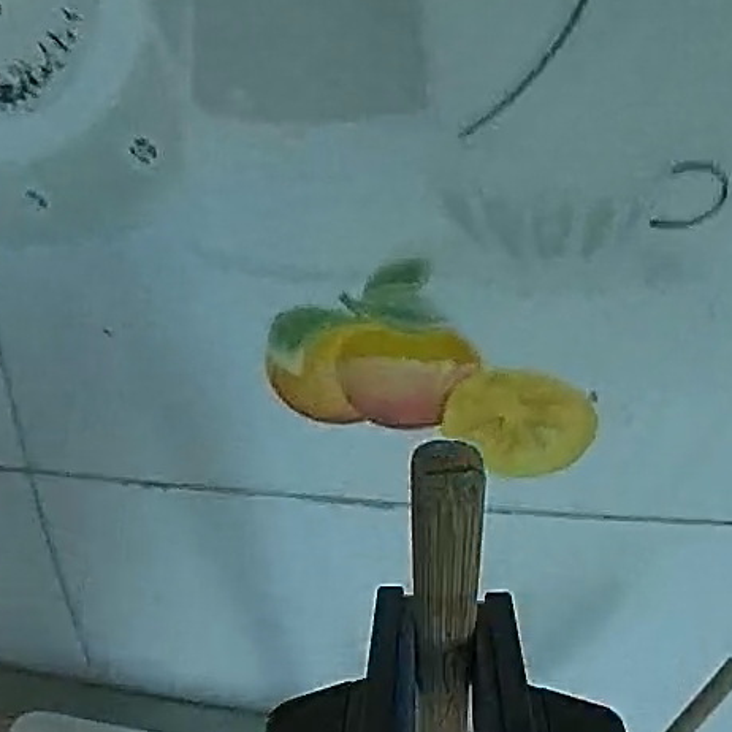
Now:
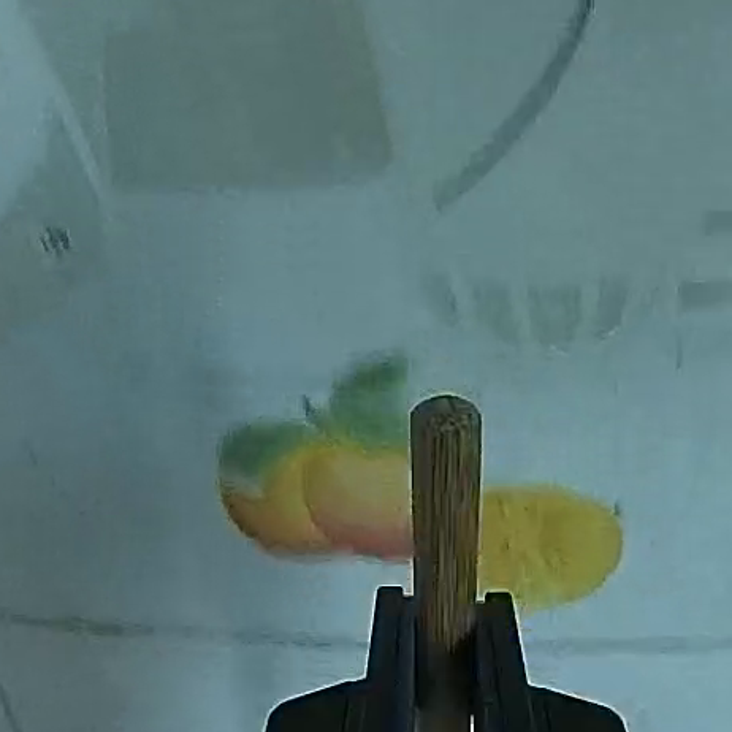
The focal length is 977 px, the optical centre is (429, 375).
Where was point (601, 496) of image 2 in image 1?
[581, 385]
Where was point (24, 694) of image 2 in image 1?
[74, 546]
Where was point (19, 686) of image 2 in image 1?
[70, 538]
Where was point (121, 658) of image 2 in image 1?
[165, 511]
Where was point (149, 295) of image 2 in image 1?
[220, 199]
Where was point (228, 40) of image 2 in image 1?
out of view
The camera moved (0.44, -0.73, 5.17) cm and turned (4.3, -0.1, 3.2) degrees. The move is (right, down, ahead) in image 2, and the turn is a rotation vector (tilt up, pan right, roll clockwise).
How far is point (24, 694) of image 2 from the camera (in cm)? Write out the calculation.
Same point in image 1: (74, 546)
Lens distortion: too large to triangulate
Depth ≈ 28.8 cm
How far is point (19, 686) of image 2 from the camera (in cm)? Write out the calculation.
Same point in image 1: (70, 538)
Lens distortion: too large to triangulate
Depth ≈ 28.7 cm
